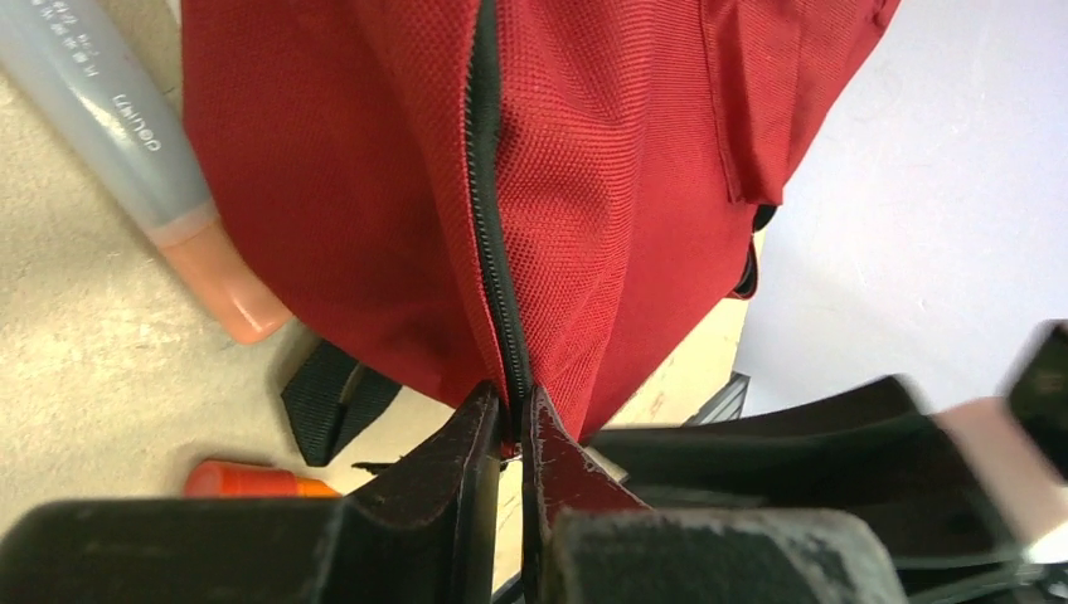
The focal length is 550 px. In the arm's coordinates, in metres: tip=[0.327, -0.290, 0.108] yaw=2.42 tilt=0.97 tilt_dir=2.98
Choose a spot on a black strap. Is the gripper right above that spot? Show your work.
Black strap: at (339, 393)
Spot straight below the gripper: (320, 307)
Gap right in the picture ~ 0.003 m
Gap up in the picture ~ -0.038 m
Picture right, in the arm's axes = (cos(yaw), sin(yaw)) = (cos(2.42), sin(2.42)) = (-0.751, 0.661)
Picture up, in the arm's axes = (-sin(yaw), cos(yaw)) = (-0.661, -0.751)
Move = gap right * picture right + gap up * picture up = 0.003 * (-0.751, 0.661) + (-0.038) * (-0.661, -0.751) = (0.023, 0.031) m
New position = tip + move = (0.327, -0.290) + (0.023, 0.031) = (0.350, -0.259) m
Length of the move = sqrt(0.023**2 + 0.031**2) = 0.039 m
Lined up (within 0.02 m)? 0.039 >= 0.02, so no
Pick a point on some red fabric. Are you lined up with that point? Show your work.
Red fabric: at (598, 157)
Spot straight below the gripper: (320, 307)
Gap right in the picture ~ 0.008 m
Gap up in the picture ~ 0.064 m
Picture right, in the arm's axes = (cos(yaw), sin(yaw)) = (cos(2.42), sin(2.42)) = (-0.751, 0.661)
Picture up, in the arm's axes = (-sin(yaw), cos(yaw)) = (-0.661, -0.751)
Move = gap right * picture right + gap up * picture up = 0.008 * (-0.751, 0.661) + 0.064 * (-0.661, -0.751) = (-0.048, -0.043) m
New position = tip + move = (0.327, -0.290) + (-0.048, -0.043) = (0.279, -0.333) m
Length of the move = sqrt((-0.048)**2 + (-0.043)**2) = 0.064 m
Lined up (within 0.02 m)? 0.064 >= 0.02, so no
